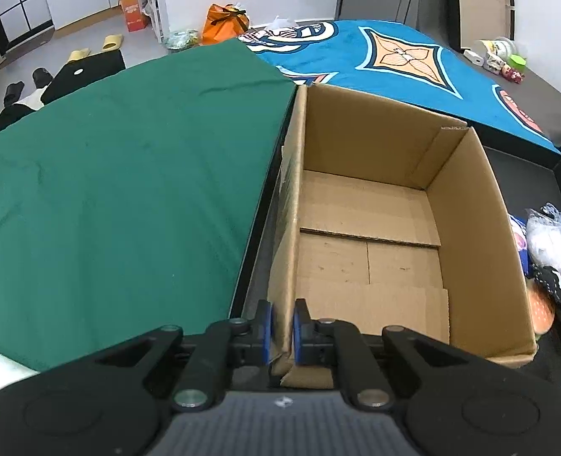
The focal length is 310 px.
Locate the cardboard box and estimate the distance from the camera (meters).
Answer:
(475,221), 0.202 meters

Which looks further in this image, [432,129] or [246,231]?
[246,231]

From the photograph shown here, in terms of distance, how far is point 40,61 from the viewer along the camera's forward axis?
4.865 ft

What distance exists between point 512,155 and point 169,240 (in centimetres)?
45.1

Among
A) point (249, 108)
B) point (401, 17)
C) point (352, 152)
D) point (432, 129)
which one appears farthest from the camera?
point (401, 17)

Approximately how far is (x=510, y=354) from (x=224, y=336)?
6.69 inches

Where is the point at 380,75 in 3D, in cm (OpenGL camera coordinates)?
(16.0, 24.4, -44.0)

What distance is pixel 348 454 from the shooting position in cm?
4.3

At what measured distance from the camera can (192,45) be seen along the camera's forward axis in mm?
1131

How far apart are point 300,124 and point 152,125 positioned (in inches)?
10.28

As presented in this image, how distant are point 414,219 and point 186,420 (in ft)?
0.845

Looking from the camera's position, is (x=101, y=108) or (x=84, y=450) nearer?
(x=84, y=450)

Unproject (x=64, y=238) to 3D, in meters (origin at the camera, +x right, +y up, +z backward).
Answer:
(-0.234, -0.011, -0.279)

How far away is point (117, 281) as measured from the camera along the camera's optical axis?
25.7 cm

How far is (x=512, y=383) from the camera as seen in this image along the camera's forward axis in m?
0.052

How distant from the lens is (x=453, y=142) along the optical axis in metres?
0.231

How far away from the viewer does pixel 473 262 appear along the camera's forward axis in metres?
0.200

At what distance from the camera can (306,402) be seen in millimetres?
59
